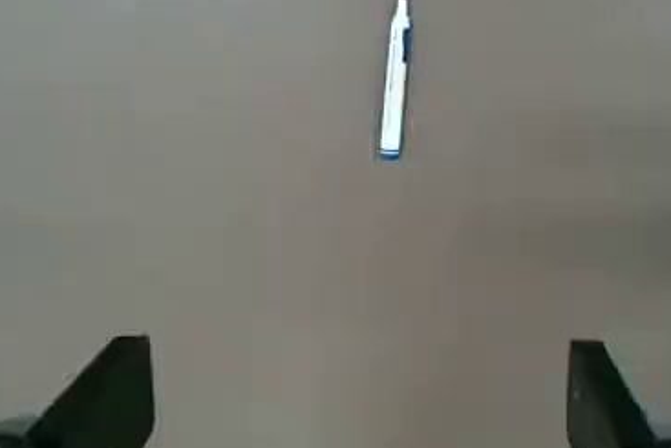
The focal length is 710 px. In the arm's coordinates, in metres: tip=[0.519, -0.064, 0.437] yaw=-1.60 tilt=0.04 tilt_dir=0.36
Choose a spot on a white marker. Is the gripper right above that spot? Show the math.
White marker: at (401, 26)
Spot straight below the gripper: (408, 133)
Offset right in the picture ≈ -0.005 m
Offset up in the picture ≈ 0.088 m
Picture right, in the arm's axes = (cos(yaw), sin(yaw)) = (cos(-1.60), sin(-1.60)) = (-0.029, -1.000)
Picture up, in the arm's axes = (-sin(yaw), cos(yaw)) = (1.000, -0.029)
Move = offset right × picture right + offset up × picture up = -0.005 × (-0.029, -1.000) + 0.088 × (1.000, -0.029) = (0.088, 0.002) m
Target = tip + move = (0.519, -0.064) + (0.088, 0.002) = (0.607, -0.062) m
Distance to move = √(0.088² + 0.002²) = 0.088 m
Lined up (within 0.02 m)? 0.088 ≥ 0.02, so no
